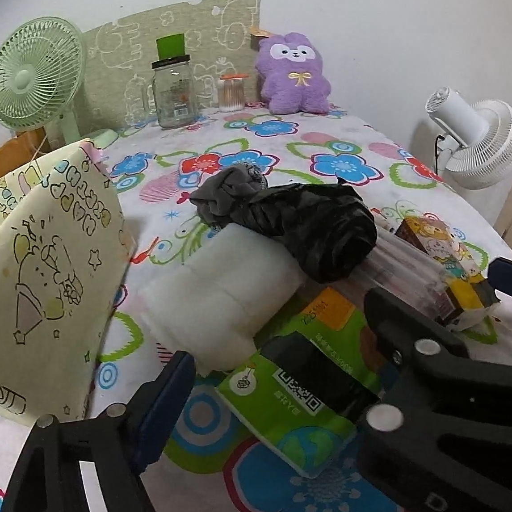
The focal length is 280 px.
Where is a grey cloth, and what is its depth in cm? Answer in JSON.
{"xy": [238, 182], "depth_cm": 18.5}
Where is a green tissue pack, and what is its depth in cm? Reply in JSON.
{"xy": [320, 344], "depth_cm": 11.4}
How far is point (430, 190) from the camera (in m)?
0.262
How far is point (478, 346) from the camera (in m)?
0.138
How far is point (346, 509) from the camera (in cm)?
8.7
